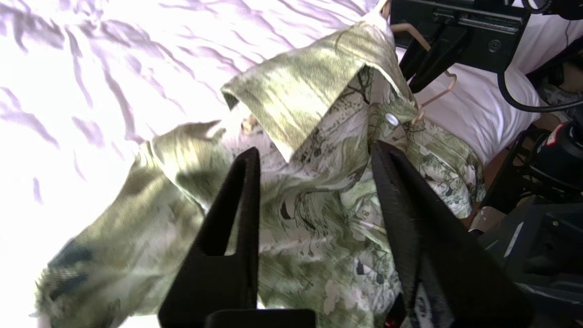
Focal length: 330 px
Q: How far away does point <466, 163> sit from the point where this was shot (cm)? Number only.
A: 59.5
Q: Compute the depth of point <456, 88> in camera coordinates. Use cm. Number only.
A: 65.0
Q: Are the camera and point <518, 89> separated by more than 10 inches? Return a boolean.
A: True
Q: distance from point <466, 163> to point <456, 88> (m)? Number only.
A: 0.159
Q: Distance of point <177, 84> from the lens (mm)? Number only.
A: 581
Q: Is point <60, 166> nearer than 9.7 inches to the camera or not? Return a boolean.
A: False
